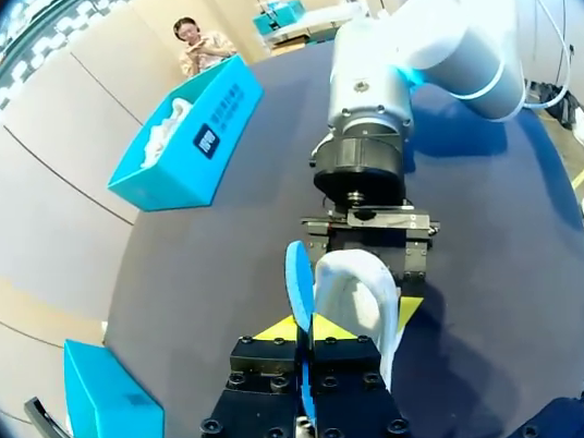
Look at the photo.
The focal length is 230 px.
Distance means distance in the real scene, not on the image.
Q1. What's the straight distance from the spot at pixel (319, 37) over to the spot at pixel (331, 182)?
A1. Straight line: 173.8 cm.

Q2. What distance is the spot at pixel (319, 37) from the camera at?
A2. Estimated at 129.8 cm.

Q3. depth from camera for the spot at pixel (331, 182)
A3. The spot at pixel (331, 182) sits about 16.4 cm away.

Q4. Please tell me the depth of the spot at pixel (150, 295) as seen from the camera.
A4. It's about 39.1 cm away.

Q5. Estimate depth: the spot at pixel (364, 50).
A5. It's about 20.0 cm away.

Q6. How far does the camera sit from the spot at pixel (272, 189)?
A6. It's 37.1 cm away.

